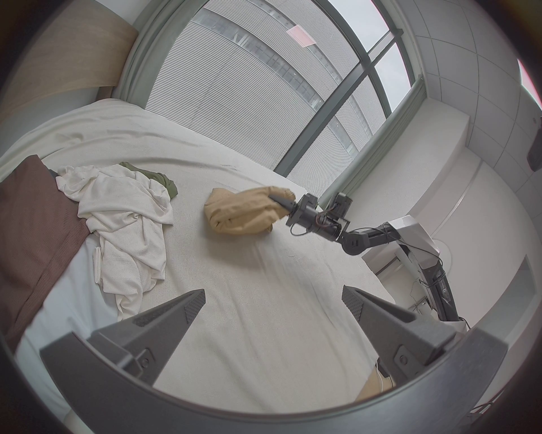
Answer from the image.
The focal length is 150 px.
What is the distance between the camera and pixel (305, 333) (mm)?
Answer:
Roughly 269 millimetres.
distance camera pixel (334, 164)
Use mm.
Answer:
1622 millimetres from the camera.
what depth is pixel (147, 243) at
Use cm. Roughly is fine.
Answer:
18 centimetres or so.
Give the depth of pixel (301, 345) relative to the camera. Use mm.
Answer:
Estimated at 241 millimetres.
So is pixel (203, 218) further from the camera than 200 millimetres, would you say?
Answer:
Yes.
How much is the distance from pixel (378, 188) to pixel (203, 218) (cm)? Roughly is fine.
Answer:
I get 214 centimetres.
